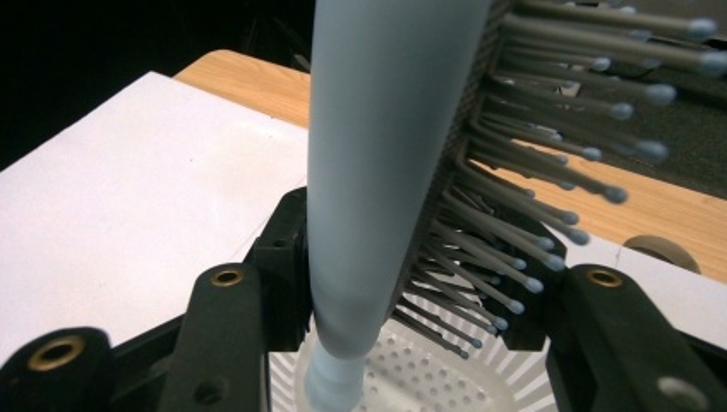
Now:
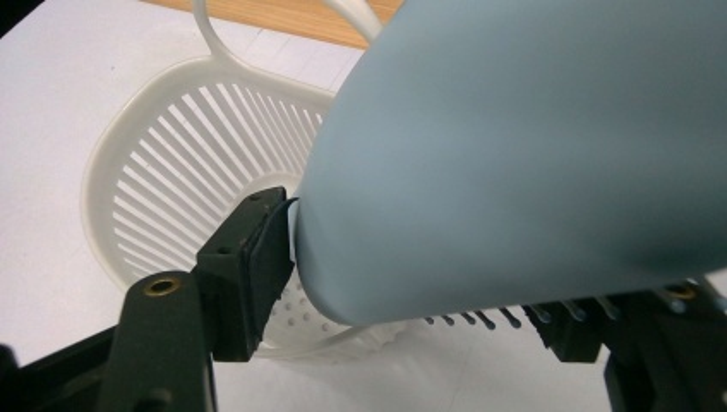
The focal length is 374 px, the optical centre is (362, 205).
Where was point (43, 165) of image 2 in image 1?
[121, 253]
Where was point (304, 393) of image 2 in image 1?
out of view
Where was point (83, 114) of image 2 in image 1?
[161, 203]
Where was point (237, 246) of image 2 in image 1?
on the gripper
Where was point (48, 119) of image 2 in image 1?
[128, 205]
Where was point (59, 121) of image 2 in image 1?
[138, 208]
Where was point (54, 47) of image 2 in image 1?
[136, 132]
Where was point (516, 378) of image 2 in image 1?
out of view
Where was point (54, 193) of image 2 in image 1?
[130, 284]
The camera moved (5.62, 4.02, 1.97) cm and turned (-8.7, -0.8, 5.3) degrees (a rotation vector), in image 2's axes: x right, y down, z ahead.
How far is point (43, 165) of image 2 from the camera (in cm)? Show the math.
Match in image 1: (121, 253)
Lens distortion: small
Without the rotation = (121, 253) rotated by (8.7, 0.8, -5.3) degrees = (134, 217)
Shift in x = 134 − 43 = 91 px
Pixels from centre = 134 − 362 = -228 px
Depth = (focal length × move right − pixels from centre × move ahead) / shift = (374 × 5.62 − (-228) × 1.97) / 91 = (2101.88 − (-449.16)) / 91 = 2551.04 / 91 = 28.0 cm
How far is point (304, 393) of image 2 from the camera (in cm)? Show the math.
Match in image 1: out of view, so can't triangulate
Depth ≈ 17.8 cm
